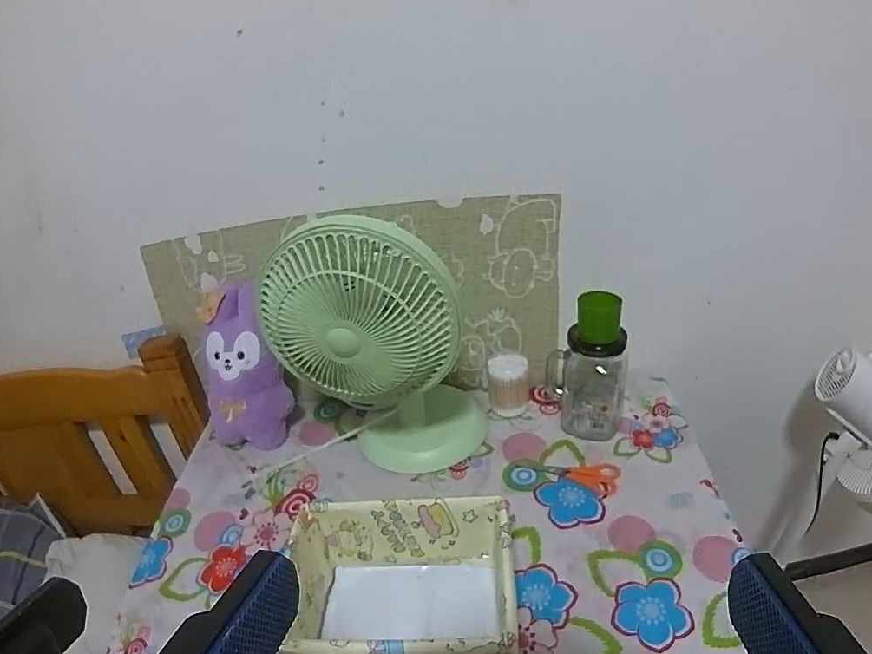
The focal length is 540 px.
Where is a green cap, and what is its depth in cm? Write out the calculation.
Pixel: (599, 308)
Endpoints: (598, 344), (600, 291)
Size in pixels = √((600 - 598)² + (344 - 291)²) = 53 px
Actual size ≈ 6.3 cm
Depth = focal length · actual size / size in pixels = 540 · 6.3 / 53 = 64.2 cm
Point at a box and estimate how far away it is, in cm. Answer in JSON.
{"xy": [426, 531], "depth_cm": 49.4}
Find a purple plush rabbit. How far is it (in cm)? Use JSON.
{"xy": [252, 402], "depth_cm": 65.6}
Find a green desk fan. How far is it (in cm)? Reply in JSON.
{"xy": [358, 299], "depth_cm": 46.2}
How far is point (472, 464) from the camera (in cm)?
66.0
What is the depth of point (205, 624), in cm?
7.9
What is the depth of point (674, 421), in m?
0.71
